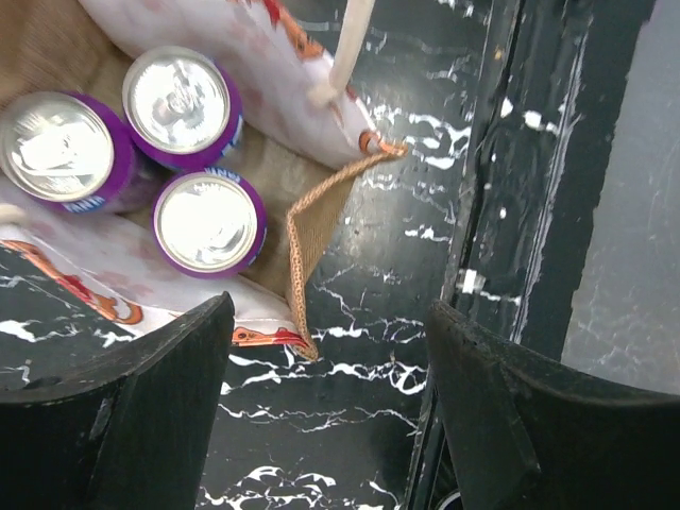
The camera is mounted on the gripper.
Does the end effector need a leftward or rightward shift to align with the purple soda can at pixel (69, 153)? left
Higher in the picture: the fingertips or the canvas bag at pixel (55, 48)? the canvas bag at pixel (55, 48)
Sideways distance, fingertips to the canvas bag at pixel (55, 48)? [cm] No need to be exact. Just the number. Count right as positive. -15
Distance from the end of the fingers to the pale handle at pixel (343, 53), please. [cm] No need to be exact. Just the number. 11
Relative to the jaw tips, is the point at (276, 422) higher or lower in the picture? lower
